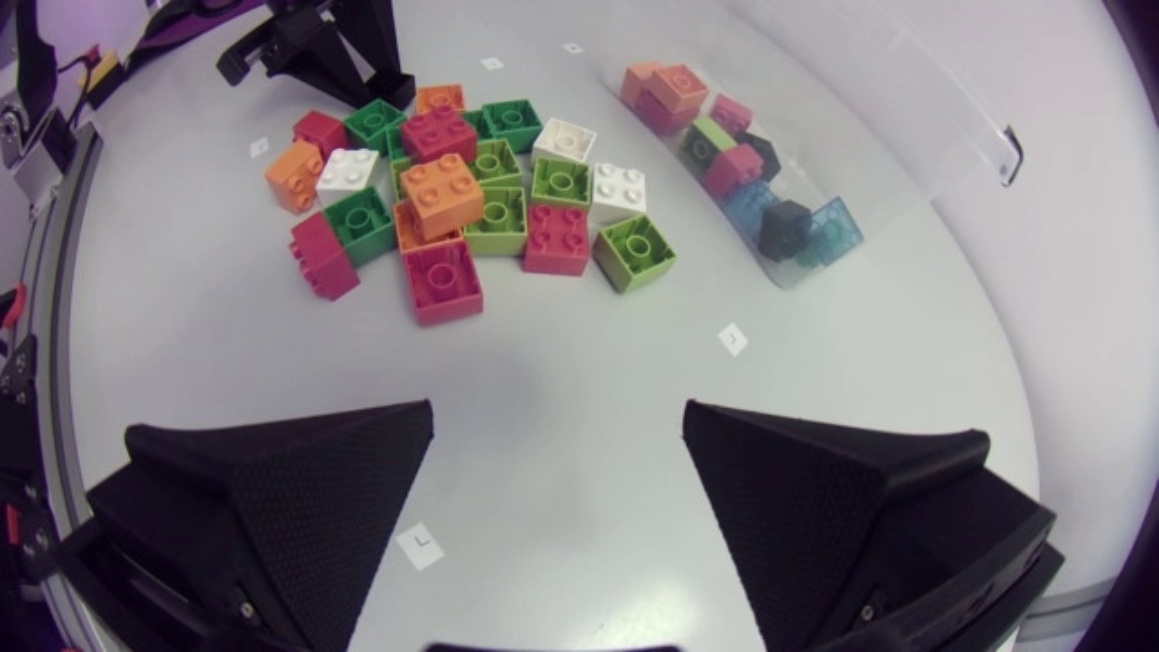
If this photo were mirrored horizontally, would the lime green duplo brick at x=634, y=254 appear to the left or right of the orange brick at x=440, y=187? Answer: left
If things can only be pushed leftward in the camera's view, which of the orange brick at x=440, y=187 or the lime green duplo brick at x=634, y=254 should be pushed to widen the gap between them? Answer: the orange brick
